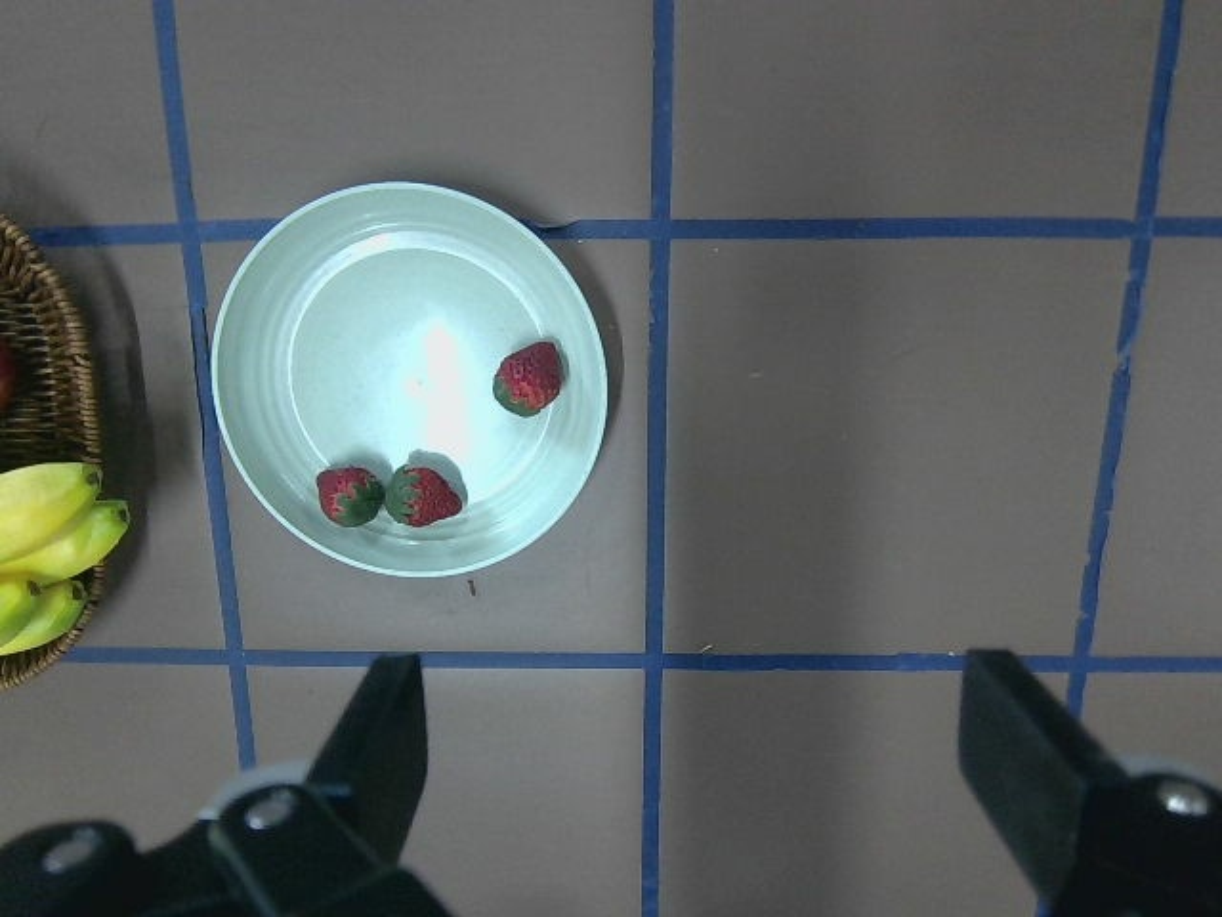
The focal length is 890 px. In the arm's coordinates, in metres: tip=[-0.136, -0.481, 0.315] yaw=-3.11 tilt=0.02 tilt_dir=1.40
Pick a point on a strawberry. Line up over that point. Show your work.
Strawberry: at (527, 377)
Where the gripper would land: (664, 395)
Error right in the picture ~ -0.067 m
Error up in the picture ~ 0.015 m
Picture right, in the arm's axes = (cos(yaw), sin(yaw)) = (cos(-3.11), sin(-3.11)) = (-1.000, -0.032)
Picture up, in the arm's axes = (-sin(yaw), cos(yaw)) = (0.032, -1.000)
Move = error right * picture right + error up * picture up = -0.067 * (-1.000, -0.032) + 0.015 * (0.032, -1.000) = (0.067, -0.013) m
Goal = tip + move = (-0.136, -0.481) + (0.067, -0.013) = (-0.069, -0.494) m
Distance to move = sqrt(0.067**2 + (-0.013)**2) = 0.068 m
Lined up to begin with (within 0.02 m)? 0.068 >= 0.02, so no
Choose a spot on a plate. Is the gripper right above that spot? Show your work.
Plate: at (371, 319)
Where the gripper would land: (664, 395)
Error right in the picture ~ -0.149 m
Error up in the picture ~ 0.042 m
Picture right, in the arm's axes = (cos(yaw), sin(yaw)) = (cos(-3.11), sin(-3.11)) = (-1.000, -0.032)
Picture up, in the arm's axes = (-sin(yaw), cos(yaw)) = (0.032, -1.000)
Move = error right * picture right + error up * picture up = -0.149 * (-1.000, -0.032) + 0.042 * (0.032, -1.000) = (0.150, -0.037) m
Goal = tip + move = (-0.136, -0.481) + (0.150, -0.037) = (0.014, -0.518) m
Distance to move = sqrt(0.150**2 + (-0.037)**2) = 0.154 m
Lined up (within 0.02 m)? 0.154 >= 0.02, so no
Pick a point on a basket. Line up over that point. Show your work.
Basket: at (48, 425)
Where the gripper would land: (664, 395)
Error right in the picture ~ -0.322 m
Error up in the picture ~ -0.009 m
Picture right, in the arm's axes = (cos(yaw), sin(yaw)) = (cos(-3.11), sin(-3.11)) = (-1.000, -0.032)
Picture up, in the arm's axes = (-sin(yaw), cos(yaw)) = (0.032, -1.000)
Move = error right * picture right + error up * picture up = -0.322 * (-1.000, -0.032) + (-0.009) * (0.032, -1.000) = (0.322, 0.019) m
Goal = tip + move = (-0.136, -0.481) + (0.322, 0.019) = (0.186, -0.462) m
Distance to move = sqrt(0.322**2 + 0.019**2) = 0.323 m
Lined up to begin with (within 0.02 m)? 0.323 >= 0.02, so no
